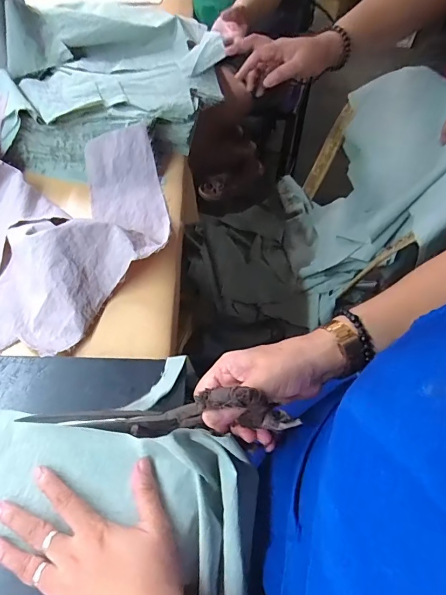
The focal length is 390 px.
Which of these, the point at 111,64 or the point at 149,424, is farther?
the point at 111,64

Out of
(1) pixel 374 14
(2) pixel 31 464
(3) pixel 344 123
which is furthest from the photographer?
(3) pixel 344 123

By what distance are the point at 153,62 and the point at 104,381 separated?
56.7cm

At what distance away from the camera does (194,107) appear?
1.975ft

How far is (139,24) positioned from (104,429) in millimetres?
683

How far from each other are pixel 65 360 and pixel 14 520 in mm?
146

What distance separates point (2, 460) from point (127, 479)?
11.6 cm

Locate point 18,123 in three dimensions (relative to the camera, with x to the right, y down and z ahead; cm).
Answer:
(-30.9, -26.1, 53.8)

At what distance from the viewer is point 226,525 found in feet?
1.009

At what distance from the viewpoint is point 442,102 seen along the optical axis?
0.761 meters

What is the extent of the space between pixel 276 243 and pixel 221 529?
769mm

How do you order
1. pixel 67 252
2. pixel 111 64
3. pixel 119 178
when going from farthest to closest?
pixel 111 64 → pixel 119 178 → pixel 67 252

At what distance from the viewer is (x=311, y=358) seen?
0.336m

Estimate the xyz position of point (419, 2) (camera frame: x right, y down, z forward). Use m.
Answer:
(0.340, -0.527, 0.753)

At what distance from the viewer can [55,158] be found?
1.903 feet

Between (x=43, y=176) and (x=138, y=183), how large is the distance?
166 millimetres

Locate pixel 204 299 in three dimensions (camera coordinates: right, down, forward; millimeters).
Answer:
(-52, 4, 873)

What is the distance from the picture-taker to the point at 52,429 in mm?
334

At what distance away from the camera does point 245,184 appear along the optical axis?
1304 mm

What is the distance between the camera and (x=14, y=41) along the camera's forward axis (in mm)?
571

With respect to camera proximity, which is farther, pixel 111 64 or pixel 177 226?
pixel 111 64

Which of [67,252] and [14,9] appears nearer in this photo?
[67,252]

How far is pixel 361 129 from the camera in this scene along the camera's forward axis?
850mm
